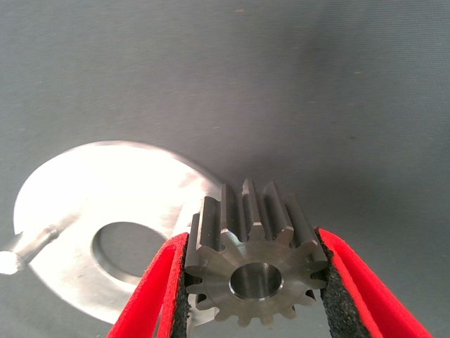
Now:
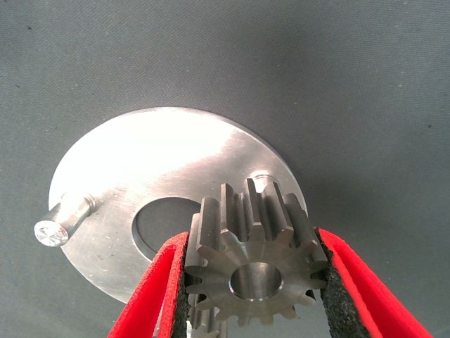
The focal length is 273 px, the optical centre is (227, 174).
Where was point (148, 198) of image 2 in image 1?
[103, 223]
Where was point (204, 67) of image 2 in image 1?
[129, 104]
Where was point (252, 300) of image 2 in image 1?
moved
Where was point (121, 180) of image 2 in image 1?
[74, 209]
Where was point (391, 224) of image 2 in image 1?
[337, 235]
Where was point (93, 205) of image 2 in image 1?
[54, 232]
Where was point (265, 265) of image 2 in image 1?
moved
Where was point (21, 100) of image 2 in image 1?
out of view
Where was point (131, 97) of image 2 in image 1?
[73, 135]
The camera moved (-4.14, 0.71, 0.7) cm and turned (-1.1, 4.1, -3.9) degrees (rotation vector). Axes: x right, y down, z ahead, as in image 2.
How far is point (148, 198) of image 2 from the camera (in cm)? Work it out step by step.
Match in image 1: (103, 223)
Lens distortion: small
With the camera's turn undone = (103, 223) rotated by (1.1, -4.1, 3.9) degrees = (76, 210)
Shift in x = 76 - 148 = -72 px
Pixels from centre = 76 - 227 = -151 px
Depth = (focal length × move right - pixels from centre × move ahead) / shift = (273 × (-4.14) - (-151) × 0.7) / (-72) = (-1130.22 - (-105.7)) / (-72) = -1024.52 / (-72) = 14.2 cm
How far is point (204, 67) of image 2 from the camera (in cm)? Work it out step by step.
Match in image 1: (129, 104)
Lens distortion: small
With the camera's turn undone = (129, 104) rotated by (1.1, -4.1, 3.9) degrees = (111, 89)
Shift in x = 111 - 204 = -93 px
Pixels from centre = 111 - 227 = -116 px
Depth = (focal length × move right - pixels from centre × move ahead) / shift = (273 × (-4.14) - (-116) × 0.7) / (-93) = (-1130.22 - (-81.2)) / (-93) = -1049.02 / (-93) = 11.3 cm
